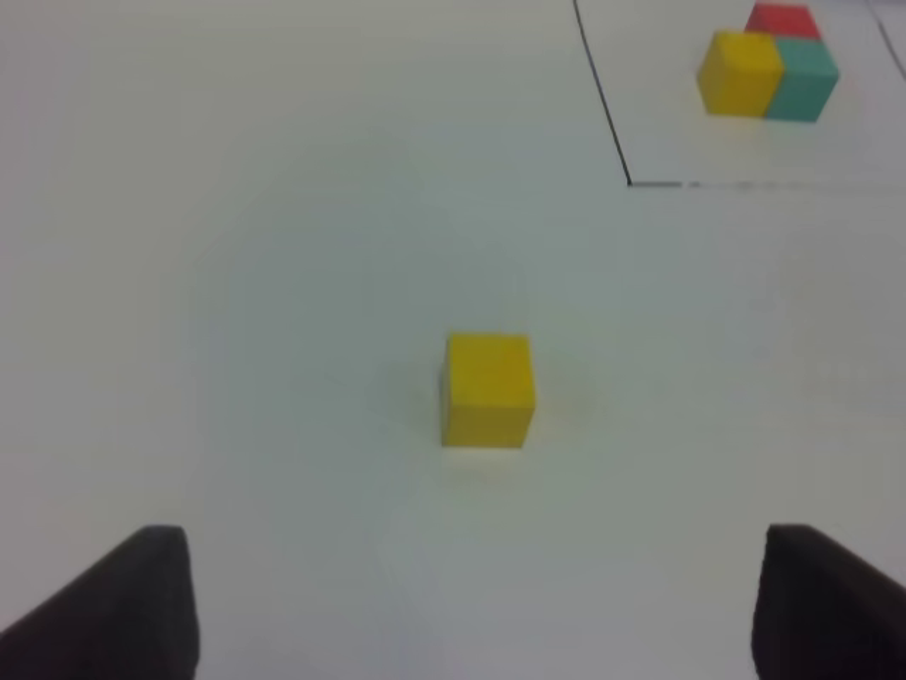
> Need the left-right offset of the yellow cube at (x=489, y=386) wrt the fingertips. Give it in inches.
right: 0.4in
> What forward advance puts the fingertips level with the yellow cube at (x=489, y=386), in inches?
9.3in
